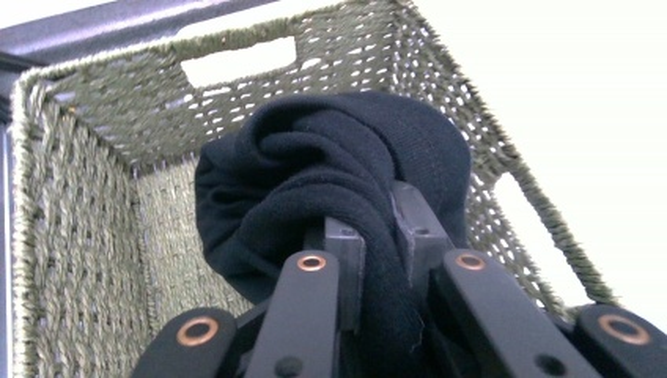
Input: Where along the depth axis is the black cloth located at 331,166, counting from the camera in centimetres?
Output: 9.5
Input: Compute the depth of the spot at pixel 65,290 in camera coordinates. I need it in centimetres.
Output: 17.5
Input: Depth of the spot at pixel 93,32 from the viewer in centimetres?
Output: 116.1
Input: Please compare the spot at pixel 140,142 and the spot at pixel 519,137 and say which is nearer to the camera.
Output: spot at pixel 140,142
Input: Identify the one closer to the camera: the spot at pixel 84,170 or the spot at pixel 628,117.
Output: spot at pixel 84,170
